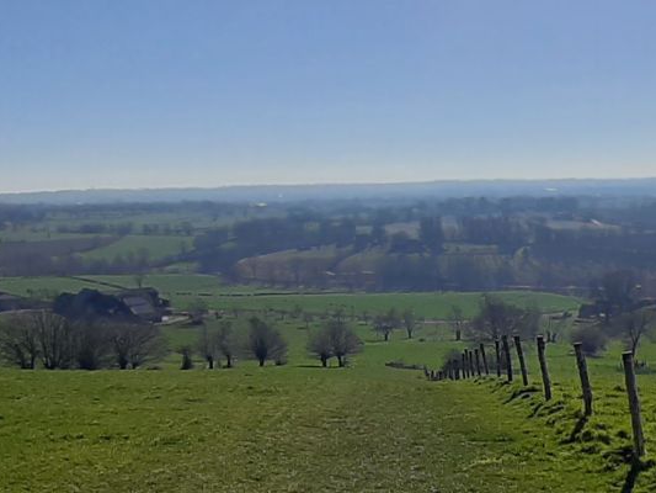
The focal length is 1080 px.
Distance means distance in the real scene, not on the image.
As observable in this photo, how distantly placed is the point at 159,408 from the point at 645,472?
14704mm

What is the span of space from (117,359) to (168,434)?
51.5 metres

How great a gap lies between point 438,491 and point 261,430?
293 inches

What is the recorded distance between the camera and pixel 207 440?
20.7 meters

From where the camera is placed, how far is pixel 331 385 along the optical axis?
35.2m

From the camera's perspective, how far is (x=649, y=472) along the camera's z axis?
566 inches

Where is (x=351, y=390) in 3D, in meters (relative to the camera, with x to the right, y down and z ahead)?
(0.73, 4.37, 32.71)

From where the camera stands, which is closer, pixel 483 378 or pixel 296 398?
pixel 296 398

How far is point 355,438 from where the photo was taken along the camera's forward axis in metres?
20.5

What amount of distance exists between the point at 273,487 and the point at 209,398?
13.3 metres

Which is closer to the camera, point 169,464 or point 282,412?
point 169,464

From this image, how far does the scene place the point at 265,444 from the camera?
1994 centimetres

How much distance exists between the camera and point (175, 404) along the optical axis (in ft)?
89.7

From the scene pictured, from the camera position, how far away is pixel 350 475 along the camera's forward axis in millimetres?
16637

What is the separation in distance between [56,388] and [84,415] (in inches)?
251

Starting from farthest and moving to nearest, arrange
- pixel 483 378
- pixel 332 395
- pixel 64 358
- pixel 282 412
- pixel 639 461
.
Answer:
pixel 64 358
pixel 483 378
pixel 332 395
pixel 282 412
pixel 639 461

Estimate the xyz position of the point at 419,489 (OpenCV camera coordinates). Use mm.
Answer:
(1298, 3441, 15184)

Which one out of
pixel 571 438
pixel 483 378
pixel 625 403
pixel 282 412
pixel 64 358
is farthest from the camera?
pixel 64 358

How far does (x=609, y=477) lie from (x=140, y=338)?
66.1 meters

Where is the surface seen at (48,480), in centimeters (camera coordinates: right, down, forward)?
(-437, 366, 1695)

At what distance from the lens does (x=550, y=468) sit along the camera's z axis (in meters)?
15.8

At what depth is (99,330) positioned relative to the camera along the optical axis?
245 feet
